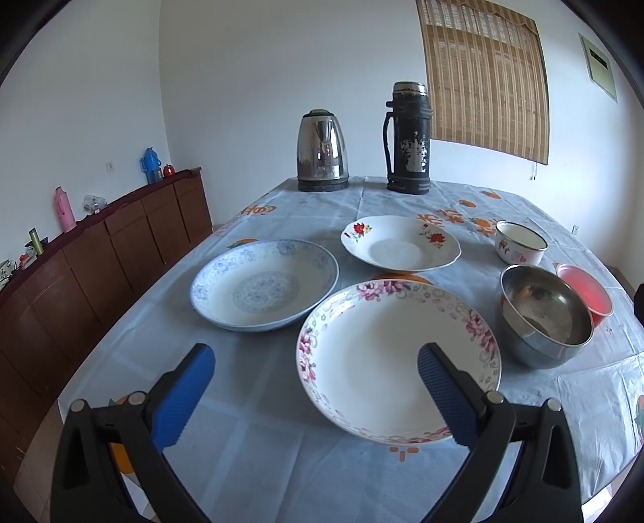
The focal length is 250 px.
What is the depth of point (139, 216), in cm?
156.7
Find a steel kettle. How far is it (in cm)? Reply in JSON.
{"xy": [323, 169], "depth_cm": 66.9}
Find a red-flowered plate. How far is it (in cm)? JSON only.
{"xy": [397, 244], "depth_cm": 38.3}
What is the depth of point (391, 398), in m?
0.172
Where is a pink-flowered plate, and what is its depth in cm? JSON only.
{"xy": [361, 340], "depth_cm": 22.6}
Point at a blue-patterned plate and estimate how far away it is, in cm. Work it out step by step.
Pixel: (260, 285)
Edge pixels: (190, 298), (338, 273)
Apparent size = √((338 − 190)² + (298 − 273)²) = 150 px
Real size ≈ 17.2 cm
Depth = focal length × real size ÷ apparent size = 250 × 17.2 ÷ 150 = 28.7 cm
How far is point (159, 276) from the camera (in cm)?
187.3
